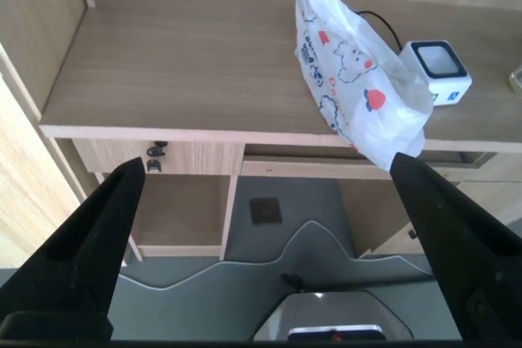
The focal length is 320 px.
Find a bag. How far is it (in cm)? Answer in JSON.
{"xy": [352, 77], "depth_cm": 41.3}
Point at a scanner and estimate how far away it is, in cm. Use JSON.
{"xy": [440, 68], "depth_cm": 54.1}
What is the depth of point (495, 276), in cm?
7.6
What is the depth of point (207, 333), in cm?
93.8
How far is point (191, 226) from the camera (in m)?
0.972
